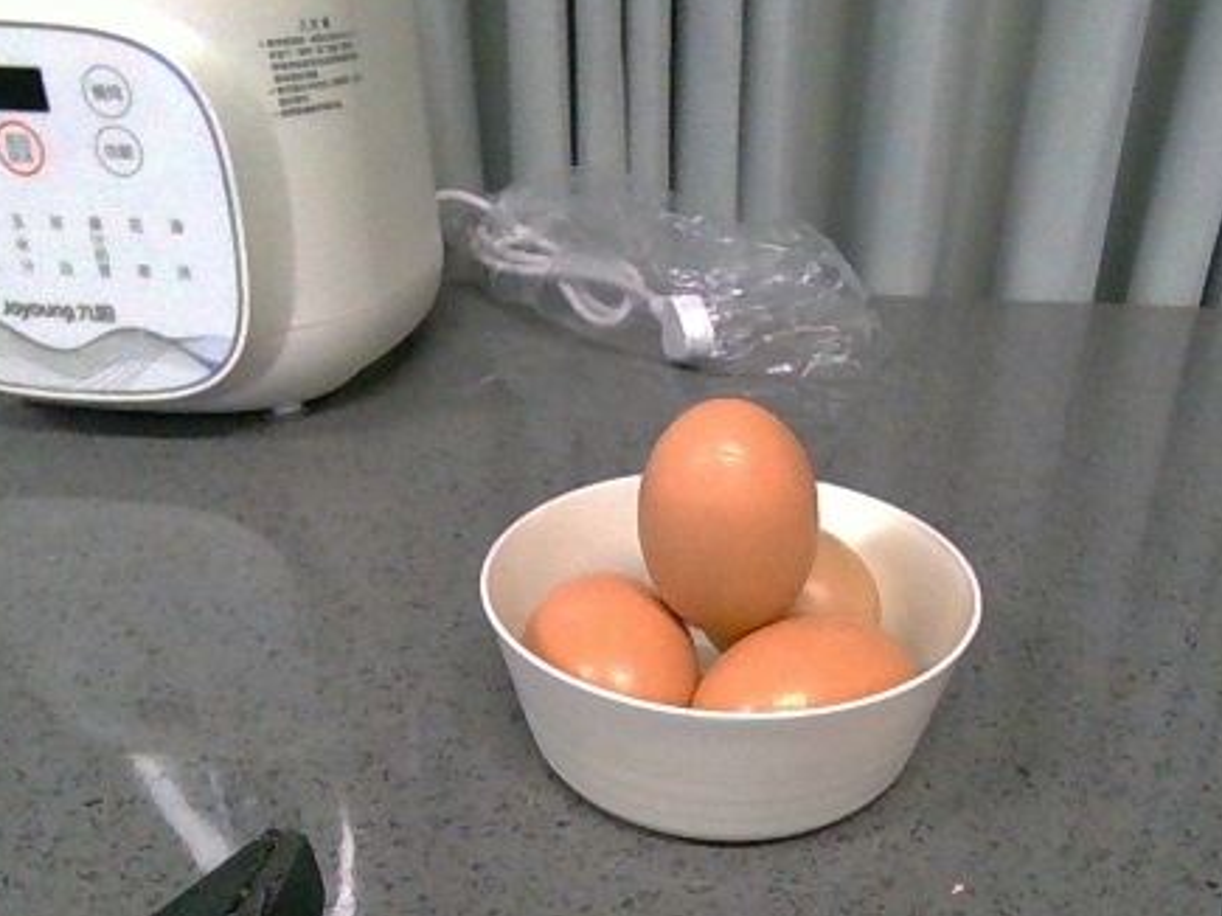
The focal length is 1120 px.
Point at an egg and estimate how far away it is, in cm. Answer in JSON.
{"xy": [599, 627], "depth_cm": 26.0}
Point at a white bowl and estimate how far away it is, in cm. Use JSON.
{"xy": [681, 771], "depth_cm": 23.3}
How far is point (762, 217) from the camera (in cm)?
65.0
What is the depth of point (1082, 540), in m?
0.395
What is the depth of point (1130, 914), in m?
0.239
